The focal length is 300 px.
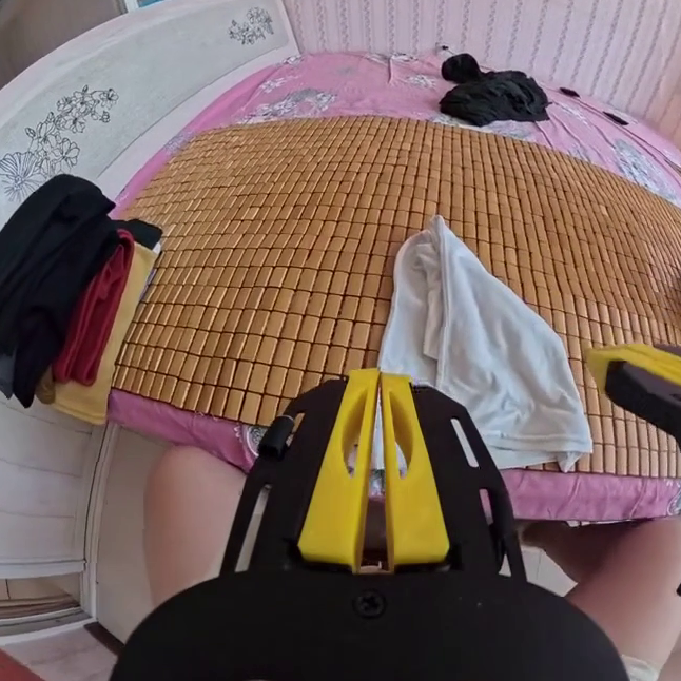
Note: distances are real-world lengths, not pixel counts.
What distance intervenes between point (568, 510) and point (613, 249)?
481 millimetres

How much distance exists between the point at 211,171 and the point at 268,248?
14.49 inches

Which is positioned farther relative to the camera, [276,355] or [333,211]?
[333,211]

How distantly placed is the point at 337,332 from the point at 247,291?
0.154 m

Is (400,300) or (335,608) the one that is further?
(400,300)

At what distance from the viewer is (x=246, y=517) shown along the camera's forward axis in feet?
0.213

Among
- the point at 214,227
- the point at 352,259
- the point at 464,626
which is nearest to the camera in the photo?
the point at 464,626

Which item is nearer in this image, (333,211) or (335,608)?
(335,608)

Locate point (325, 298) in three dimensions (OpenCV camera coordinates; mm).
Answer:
(-21, -56, 398)

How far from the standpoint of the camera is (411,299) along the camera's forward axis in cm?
36.3

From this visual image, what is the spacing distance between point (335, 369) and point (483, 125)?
0.776 metres

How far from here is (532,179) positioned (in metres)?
0.495

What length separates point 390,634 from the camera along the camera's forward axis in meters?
0.035

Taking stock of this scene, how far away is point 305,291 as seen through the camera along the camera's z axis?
0.407 meters

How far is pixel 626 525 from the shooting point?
9.12 inches

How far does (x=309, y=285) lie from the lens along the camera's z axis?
40.8cm

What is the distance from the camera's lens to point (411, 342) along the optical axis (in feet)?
1.139

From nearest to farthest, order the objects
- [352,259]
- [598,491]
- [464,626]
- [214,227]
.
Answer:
1. [464,626]
2. [598,491]
3. [352,259]
4. [214,227]

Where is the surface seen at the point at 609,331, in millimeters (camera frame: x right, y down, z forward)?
(392, -24, 320)

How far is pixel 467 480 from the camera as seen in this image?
2.68 inches

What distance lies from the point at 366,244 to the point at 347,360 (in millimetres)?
190

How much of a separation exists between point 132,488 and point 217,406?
2.684 ft

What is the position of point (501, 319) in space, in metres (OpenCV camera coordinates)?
(0.185, -0.027, 0.310)
